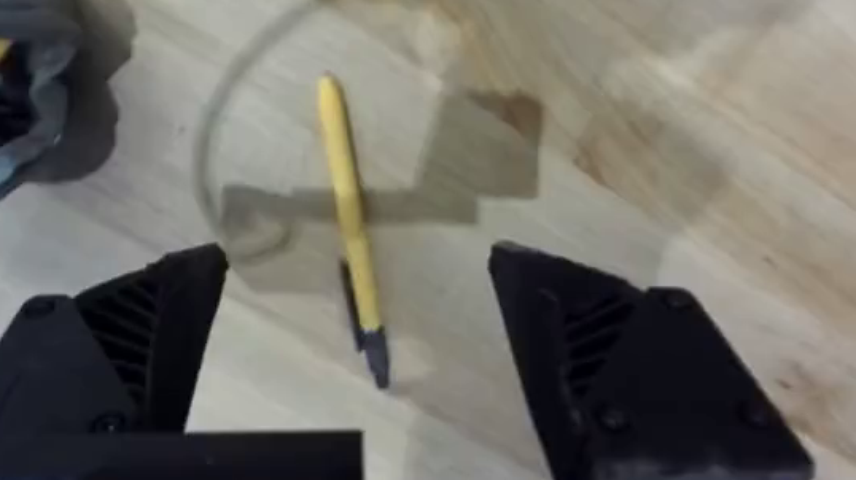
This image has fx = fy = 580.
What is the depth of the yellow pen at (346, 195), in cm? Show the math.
Real size ≈ 14.6 cm
Edges: (326, 75), (378, 385)
Apparent size = √((378 - 326)² + (385 - 75)²) = 314 px
Depth = focal length · real size / apparent size = 580 · 14.6 / 314 = 27.0 cm
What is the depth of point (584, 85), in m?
0.228
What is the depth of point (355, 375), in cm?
28.5
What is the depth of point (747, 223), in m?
0.240
